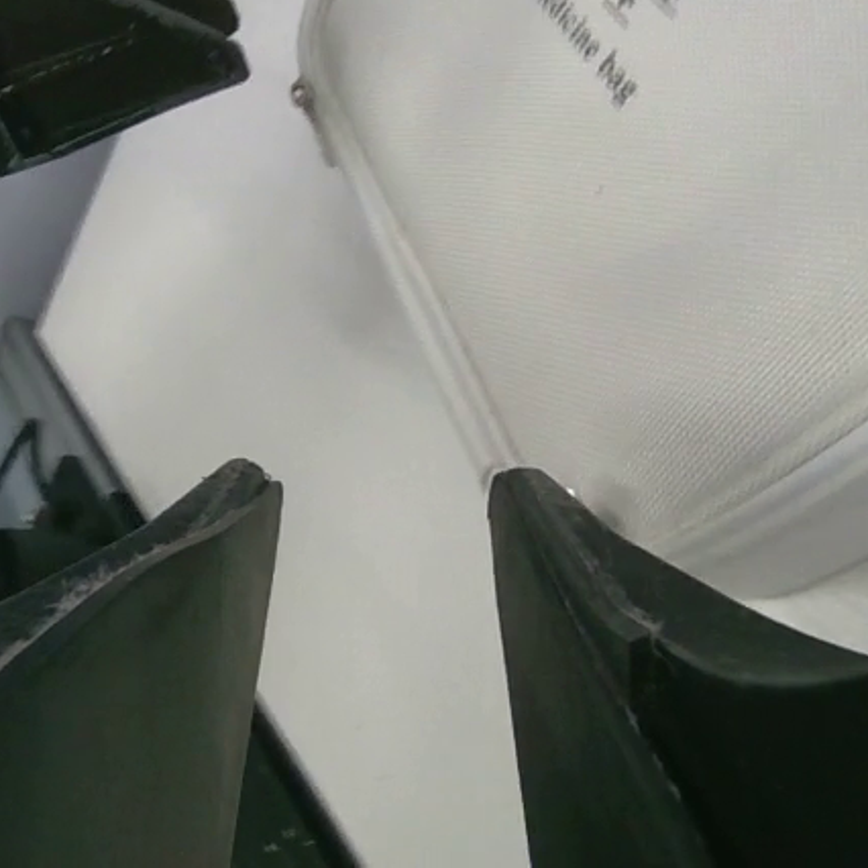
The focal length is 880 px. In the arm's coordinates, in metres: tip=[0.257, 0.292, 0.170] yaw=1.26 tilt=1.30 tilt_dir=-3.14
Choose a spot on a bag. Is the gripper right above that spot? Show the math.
Bag: pixel (801, 155)
Spot straight below the gripper: (607, 517)
Offset right in the picture ≈ 0.051 m
Offset up in the picture ≈ 0.068 m
Picture right, in the arm's axes = (cos(yaw), sin(yaw)) = (cos(1.26), sin(1.26)) = (0.306, 0.952)
Picture up, in the arm's axes = (-sin(yaw), cos(yaw)) = (-0.952, 0.306)
Move = offset right · picture right + offset up · picture up = 0.051 · (0.306, 0.952) + 0.068 · (-0.952, 0.306) = (-0.049, 0.069) m
New position = tip + move = (0.257, 0.292) + (-0.049, 0.069) = (0.208, 0.361) m
Distance to move = √((-0.049)² + 0.069²) = 0.085 m
Lined up (within 0.02 m)? 0.085 ≥ 0.02, so no
